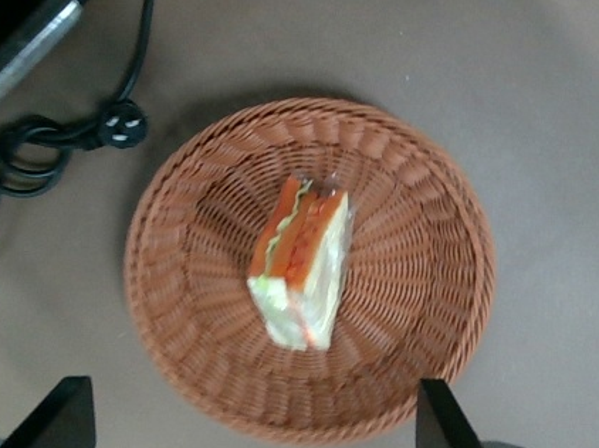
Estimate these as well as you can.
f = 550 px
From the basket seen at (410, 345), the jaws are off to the left as seen in the photo.
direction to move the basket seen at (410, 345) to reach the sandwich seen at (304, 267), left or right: left
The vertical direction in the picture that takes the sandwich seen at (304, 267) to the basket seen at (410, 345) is down.
